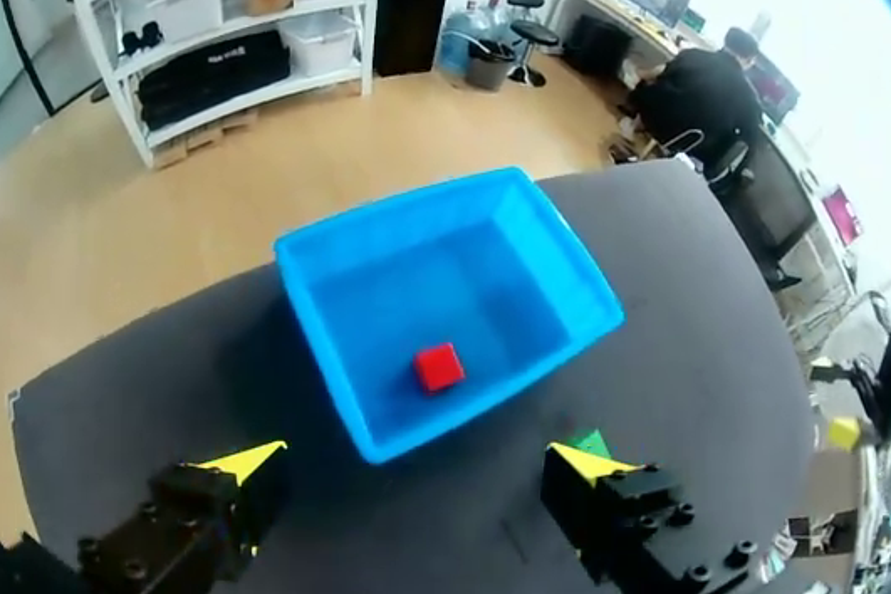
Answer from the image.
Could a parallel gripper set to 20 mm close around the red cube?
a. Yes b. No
b. No
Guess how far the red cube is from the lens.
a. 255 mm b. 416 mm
a. 255 mm
